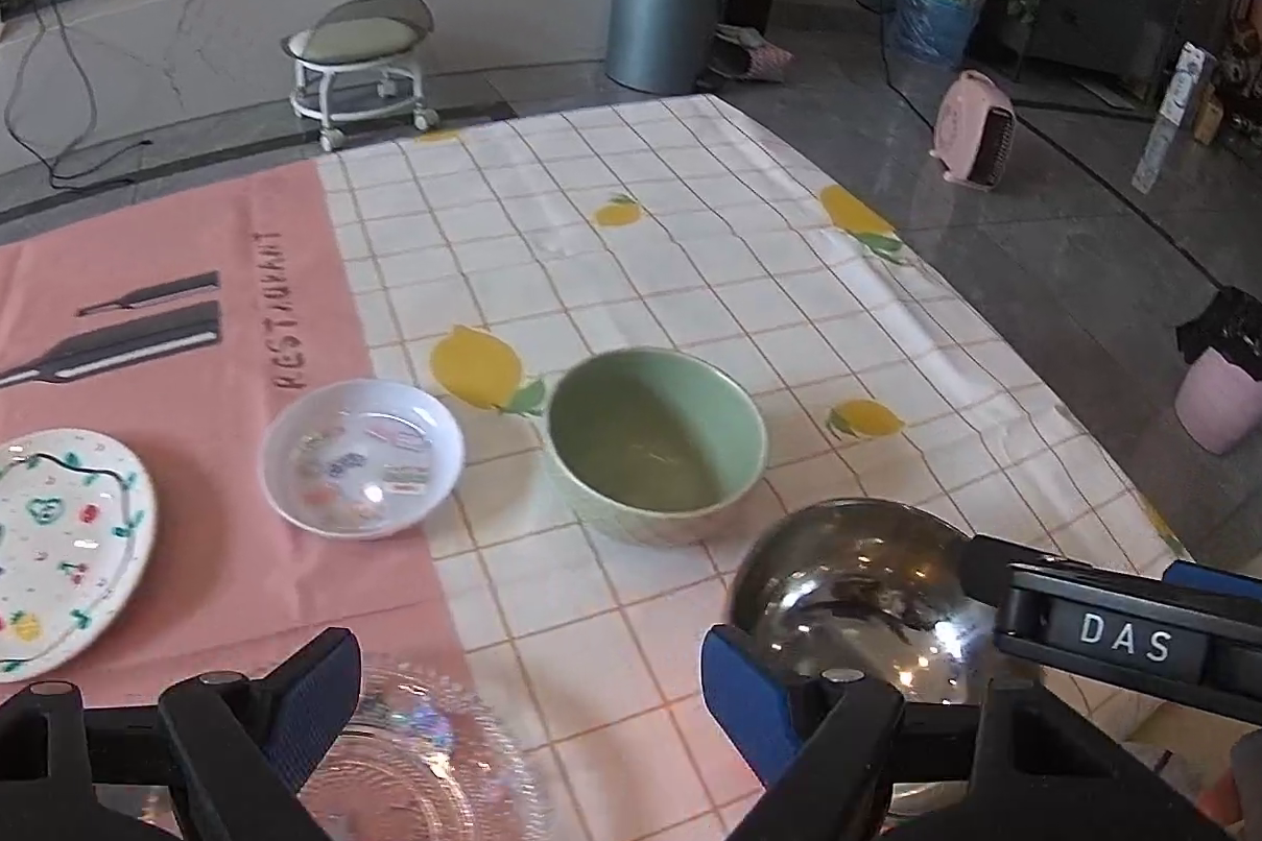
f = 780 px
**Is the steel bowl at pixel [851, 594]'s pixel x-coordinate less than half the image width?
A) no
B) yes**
A

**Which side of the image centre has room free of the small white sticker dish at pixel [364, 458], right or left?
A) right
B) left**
A

